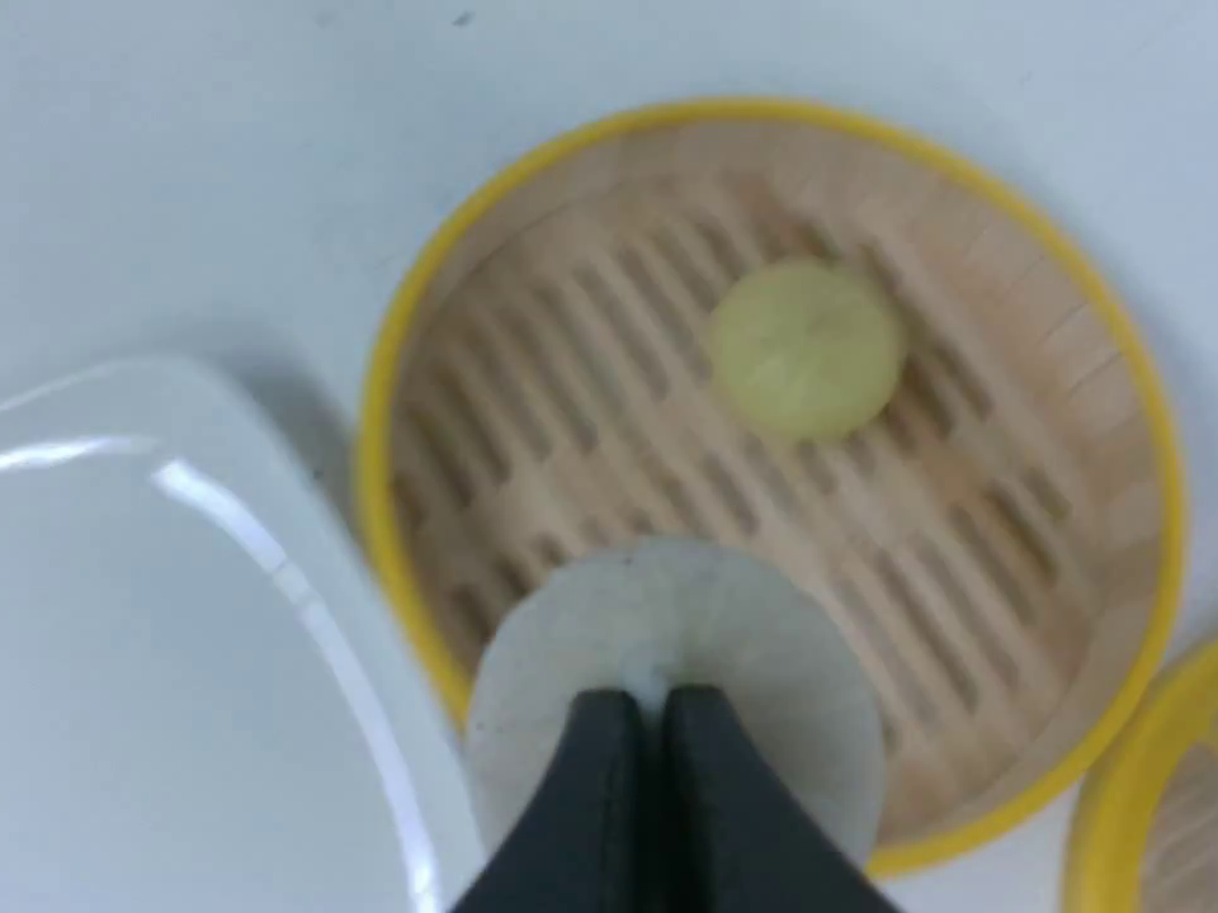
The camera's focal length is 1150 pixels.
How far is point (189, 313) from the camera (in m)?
0.37
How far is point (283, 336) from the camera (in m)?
0.37
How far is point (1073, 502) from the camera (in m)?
0.34
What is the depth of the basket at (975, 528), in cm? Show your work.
Real size ≈ 22.1 cm
Edge pixels: (388, 317), (1174, 606)
Size in the image = √((1174 - 388)² + (606 - 317)²) = 837 px
Depth = focal length · real size / size in the image = 1150 · 22.1 / 837 = 30.4 cm
